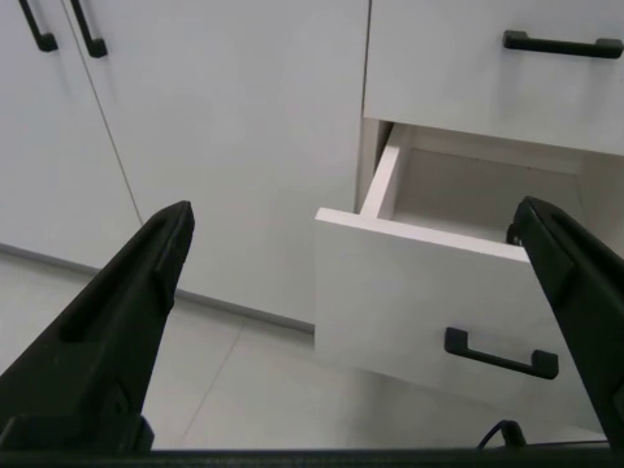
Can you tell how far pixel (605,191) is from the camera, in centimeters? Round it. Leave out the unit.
57
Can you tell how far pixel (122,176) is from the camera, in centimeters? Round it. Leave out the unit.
69
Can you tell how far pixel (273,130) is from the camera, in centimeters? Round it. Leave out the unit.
55
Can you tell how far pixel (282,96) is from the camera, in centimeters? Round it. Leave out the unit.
52
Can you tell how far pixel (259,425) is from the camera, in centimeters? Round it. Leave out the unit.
76
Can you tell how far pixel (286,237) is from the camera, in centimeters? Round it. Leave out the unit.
66
